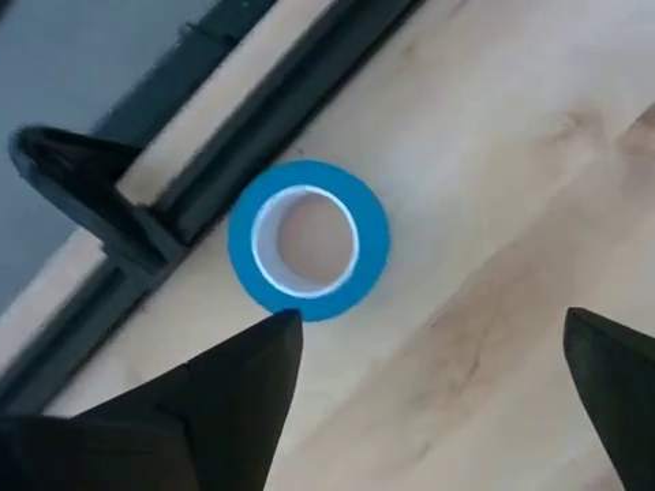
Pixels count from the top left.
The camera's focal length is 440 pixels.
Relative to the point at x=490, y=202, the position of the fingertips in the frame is lower.
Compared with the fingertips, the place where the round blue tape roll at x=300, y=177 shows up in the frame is higher.
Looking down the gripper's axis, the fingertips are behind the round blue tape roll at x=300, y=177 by 7 cm.
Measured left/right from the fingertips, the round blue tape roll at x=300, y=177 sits 5 cm to the left.
